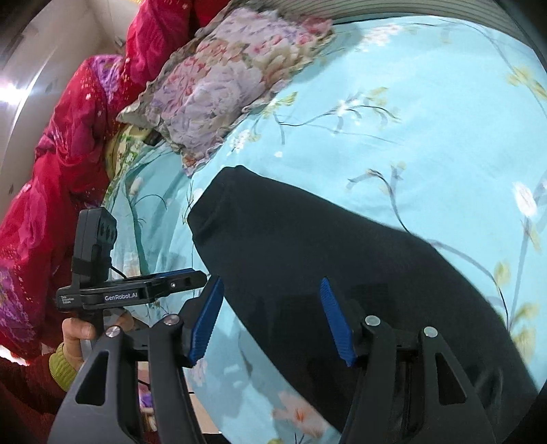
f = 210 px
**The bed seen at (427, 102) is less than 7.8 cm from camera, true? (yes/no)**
no

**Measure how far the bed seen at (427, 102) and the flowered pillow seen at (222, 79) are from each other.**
34.5 cm

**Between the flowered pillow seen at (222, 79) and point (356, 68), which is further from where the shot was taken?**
the flowered pillow seen at (222, 79)

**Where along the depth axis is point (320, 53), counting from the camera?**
28.0 cm

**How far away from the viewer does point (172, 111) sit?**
35.9 cm

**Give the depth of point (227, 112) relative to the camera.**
35.9 cm

